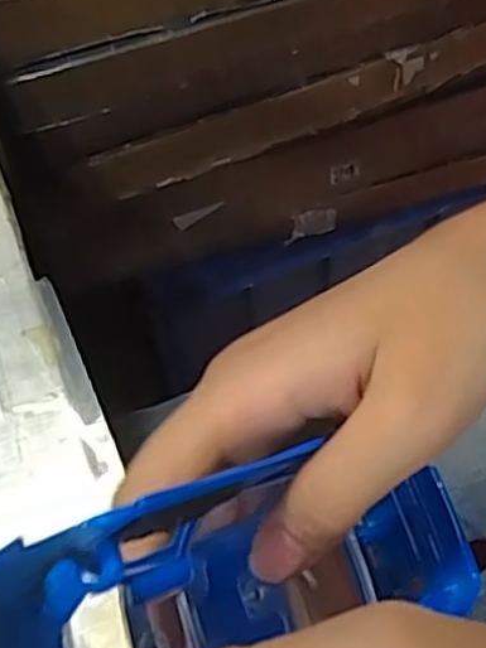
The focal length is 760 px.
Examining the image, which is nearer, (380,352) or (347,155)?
(380,352)

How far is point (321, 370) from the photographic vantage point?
0.177m

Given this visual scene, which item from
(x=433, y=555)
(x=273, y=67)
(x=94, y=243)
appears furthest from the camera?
(x=94, y=243)

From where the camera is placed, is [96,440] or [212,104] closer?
[96,440]

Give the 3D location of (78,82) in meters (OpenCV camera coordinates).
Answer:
(-0.111, -0.165, 0.516)

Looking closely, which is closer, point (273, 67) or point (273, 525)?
point (273, 525)

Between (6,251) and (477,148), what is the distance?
0.633 m

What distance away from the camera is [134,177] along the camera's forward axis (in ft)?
2.011

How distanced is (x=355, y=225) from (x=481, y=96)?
20.1 cm

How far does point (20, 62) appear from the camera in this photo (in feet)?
1.620

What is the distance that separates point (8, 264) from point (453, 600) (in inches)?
8.32

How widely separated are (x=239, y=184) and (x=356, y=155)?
0.427 ft

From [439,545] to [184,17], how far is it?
0.414 meters

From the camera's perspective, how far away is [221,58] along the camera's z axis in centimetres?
54.3

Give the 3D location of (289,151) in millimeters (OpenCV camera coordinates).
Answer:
(45, -168, 723)

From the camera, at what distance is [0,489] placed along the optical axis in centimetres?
27.8

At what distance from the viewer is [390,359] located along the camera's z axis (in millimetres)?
172

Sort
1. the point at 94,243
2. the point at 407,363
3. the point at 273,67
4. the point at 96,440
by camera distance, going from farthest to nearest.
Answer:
the point at 94,243, the point at 273,67, the point at 96,440, the point at 407,363

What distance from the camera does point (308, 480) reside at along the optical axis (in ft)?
0.563

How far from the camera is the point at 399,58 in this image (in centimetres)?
63.2

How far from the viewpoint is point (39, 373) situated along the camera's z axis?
0.297 m

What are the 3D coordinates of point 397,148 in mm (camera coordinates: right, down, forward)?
(163, -187, 775)

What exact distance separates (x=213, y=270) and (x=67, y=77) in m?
0.336
